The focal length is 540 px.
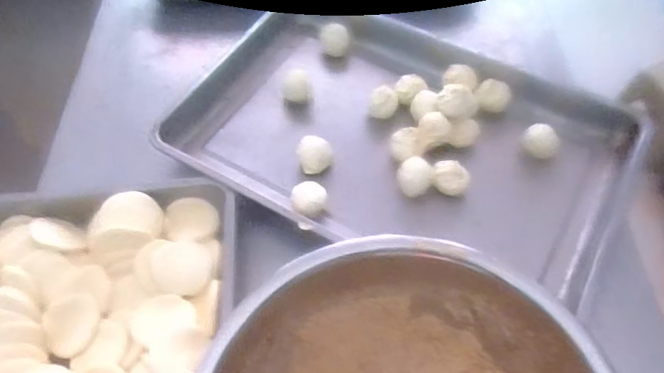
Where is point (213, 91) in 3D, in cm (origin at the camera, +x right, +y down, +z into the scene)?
(-18.4, -14.7, 83.8)

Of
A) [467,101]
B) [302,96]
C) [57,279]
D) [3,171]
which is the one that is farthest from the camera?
[3,171]

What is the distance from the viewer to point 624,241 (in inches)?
26.33

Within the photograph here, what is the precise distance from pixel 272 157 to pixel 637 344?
523 millimetres

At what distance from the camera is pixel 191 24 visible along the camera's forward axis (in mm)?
978

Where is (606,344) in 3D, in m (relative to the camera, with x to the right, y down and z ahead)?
(0.327, 0.189, 0.646)

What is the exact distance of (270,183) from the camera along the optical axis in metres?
0.756

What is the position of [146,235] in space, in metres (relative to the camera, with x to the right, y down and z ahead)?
(-0.232, 0.062, 0.678)

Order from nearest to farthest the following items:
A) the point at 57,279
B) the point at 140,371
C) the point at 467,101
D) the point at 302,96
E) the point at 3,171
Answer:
the point at 140,371
the point at 57,279
the point at 467,101
the point at 302,96
the point at 3,171

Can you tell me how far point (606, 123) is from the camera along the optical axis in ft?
2.526

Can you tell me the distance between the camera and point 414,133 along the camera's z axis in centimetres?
75.3

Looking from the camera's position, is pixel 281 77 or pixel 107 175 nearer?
pixel 107 175

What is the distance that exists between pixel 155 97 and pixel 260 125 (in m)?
0.183

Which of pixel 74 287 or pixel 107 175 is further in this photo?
pixel 107 175

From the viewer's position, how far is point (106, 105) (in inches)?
33.34

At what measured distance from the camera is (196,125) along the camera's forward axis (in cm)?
82.4

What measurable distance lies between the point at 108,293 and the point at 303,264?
0.855ft

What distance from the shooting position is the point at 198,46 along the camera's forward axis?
0.938 m

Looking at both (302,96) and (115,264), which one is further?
(302,96)

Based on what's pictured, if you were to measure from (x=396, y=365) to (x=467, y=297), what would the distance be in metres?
0.122

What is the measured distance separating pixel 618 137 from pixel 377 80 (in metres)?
0.359

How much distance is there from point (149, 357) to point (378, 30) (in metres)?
0.578

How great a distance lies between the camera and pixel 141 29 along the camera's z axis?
98.2 cm
